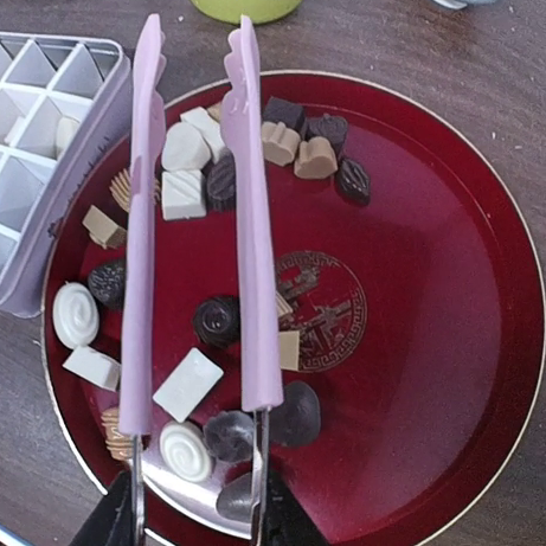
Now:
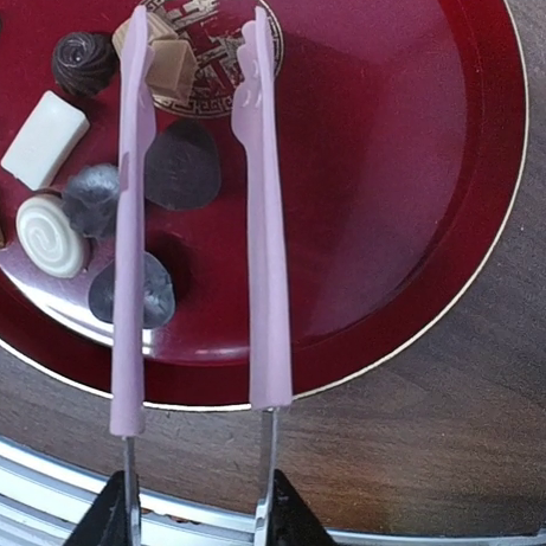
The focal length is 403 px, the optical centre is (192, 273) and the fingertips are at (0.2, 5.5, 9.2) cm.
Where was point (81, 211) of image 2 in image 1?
[216, 442]
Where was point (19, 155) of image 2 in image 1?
[168, 394]
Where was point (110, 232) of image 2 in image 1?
[239, 459]
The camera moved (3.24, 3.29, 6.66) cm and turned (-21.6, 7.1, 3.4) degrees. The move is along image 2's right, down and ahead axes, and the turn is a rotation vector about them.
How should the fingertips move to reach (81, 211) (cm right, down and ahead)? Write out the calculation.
Same point in image 1: (216, 442)
Lens distortion: too large to triangulate
Depth: about 14.7 cm
Right of the camera: about -4.2 cm
Down from the camera: about -2.3 cm
From the fingertips = (right, down, depth) - fingertips = (-4.2, -2.3, 14.7) - (0.2, 5.5, 9.2) = (-4.4, -7.8, 5.5) cm
Between the fingers? no
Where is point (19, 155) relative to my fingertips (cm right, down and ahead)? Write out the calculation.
Same point in image 1: (168, 394)
Lens distortion: too large to triangulate
Depth: about 14.6 cm
Right of the camera: about -6.9 cm
Down from the camera: about -4.7 cm
From the fingertips = (right, down, depth) - fingertips = (-6.9, -4.7, 14.6) - (0.2, 5.5, 9.2) = (-7.1, -10.2, 5.4) cm
Between the fingers? no
